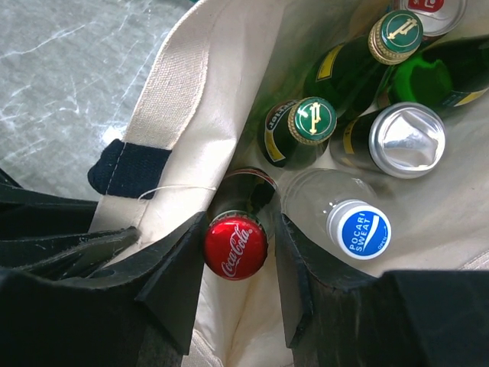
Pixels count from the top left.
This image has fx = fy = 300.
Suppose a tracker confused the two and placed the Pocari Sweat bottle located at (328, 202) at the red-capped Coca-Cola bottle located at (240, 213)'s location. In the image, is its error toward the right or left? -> left
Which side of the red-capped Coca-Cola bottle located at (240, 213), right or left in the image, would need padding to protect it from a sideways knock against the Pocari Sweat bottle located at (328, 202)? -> right
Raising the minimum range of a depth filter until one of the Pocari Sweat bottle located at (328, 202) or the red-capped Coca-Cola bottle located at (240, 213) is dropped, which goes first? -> the red-capped Coca-Cola bottle
